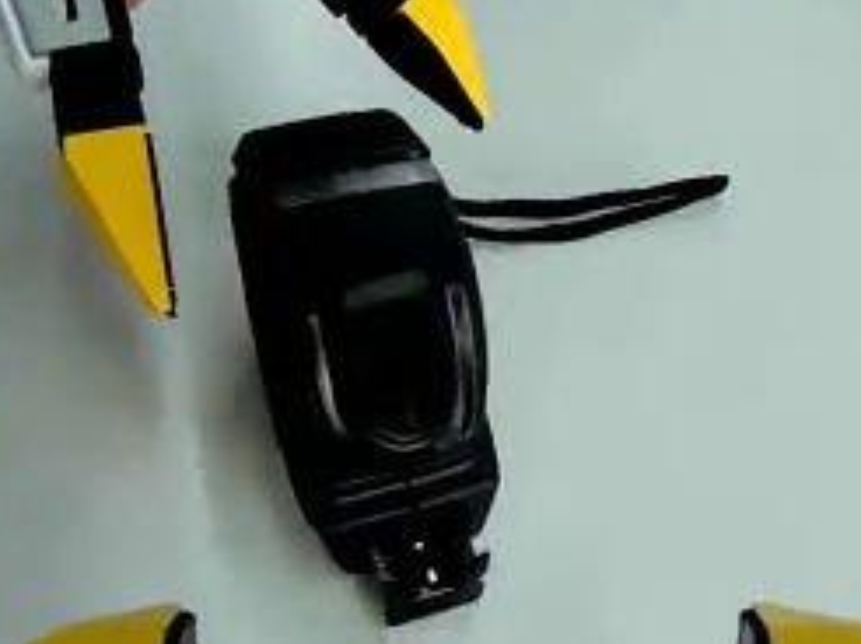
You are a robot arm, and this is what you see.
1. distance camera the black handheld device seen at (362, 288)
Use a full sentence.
The distance from the camera to the black handheld device seen at (362, 288) is 13.3cm.
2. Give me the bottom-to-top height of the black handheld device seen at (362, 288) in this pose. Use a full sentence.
As it sits, the black handheld device seen at (362, 288) is 8.4cm tall.
